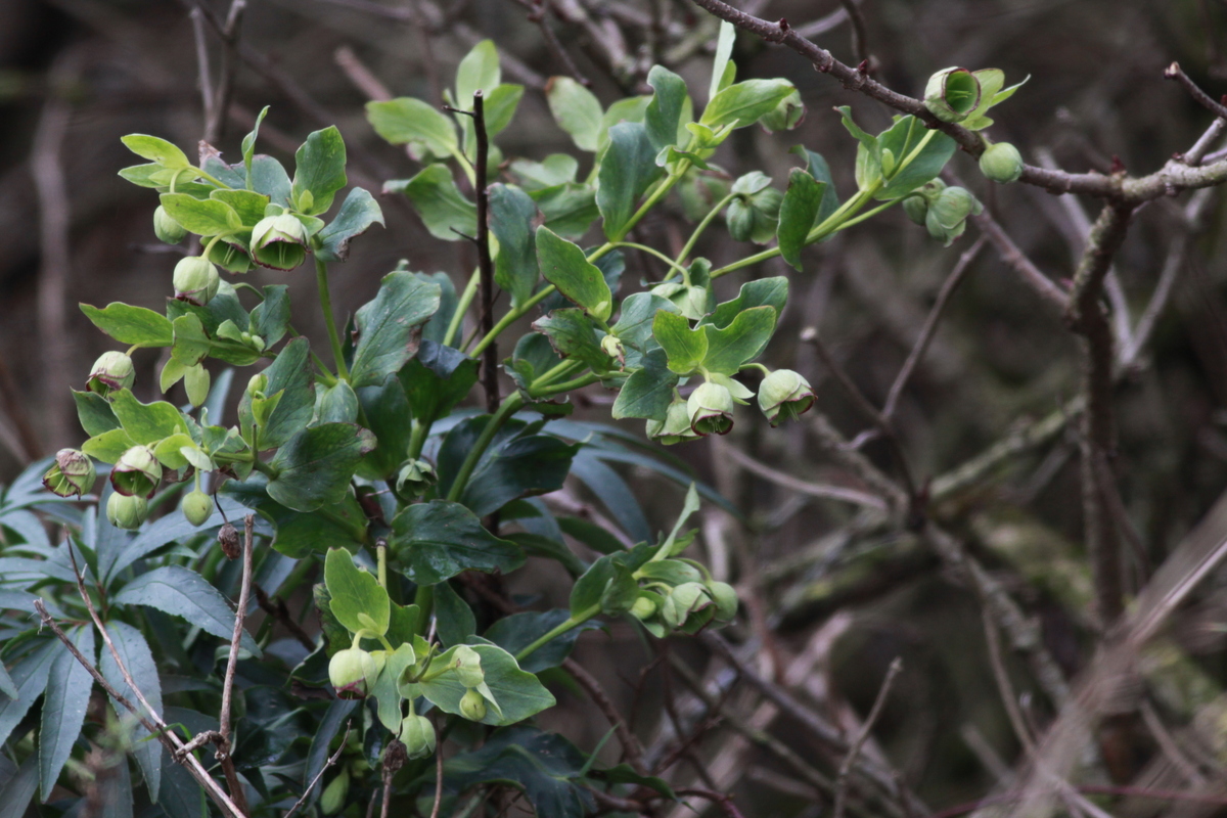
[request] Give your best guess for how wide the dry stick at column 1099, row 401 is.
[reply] 1.0 cm
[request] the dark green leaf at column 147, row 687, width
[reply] 1.7 cm
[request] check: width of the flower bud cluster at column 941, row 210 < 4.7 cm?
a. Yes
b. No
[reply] a.
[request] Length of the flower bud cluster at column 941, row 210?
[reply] 2.8 cm
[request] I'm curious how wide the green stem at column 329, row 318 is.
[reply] 0.3 cm
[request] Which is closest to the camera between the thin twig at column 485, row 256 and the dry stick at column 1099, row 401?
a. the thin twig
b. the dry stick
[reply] a.
